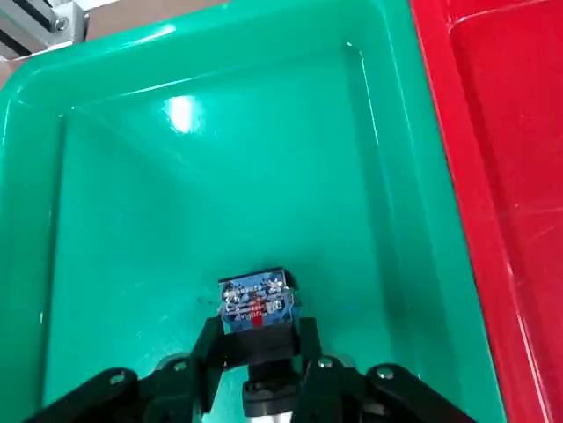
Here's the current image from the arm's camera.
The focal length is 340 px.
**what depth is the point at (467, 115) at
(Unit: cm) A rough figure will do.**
~15 cm.

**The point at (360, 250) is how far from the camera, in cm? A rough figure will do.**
~18 cm.

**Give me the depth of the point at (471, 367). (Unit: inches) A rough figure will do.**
~5 in.

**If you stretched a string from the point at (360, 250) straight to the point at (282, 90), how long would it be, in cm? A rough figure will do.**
~11 cm.

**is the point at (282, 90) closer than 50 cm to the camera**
Yep.

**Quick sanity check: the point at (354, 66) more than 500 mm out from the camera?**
Nope.

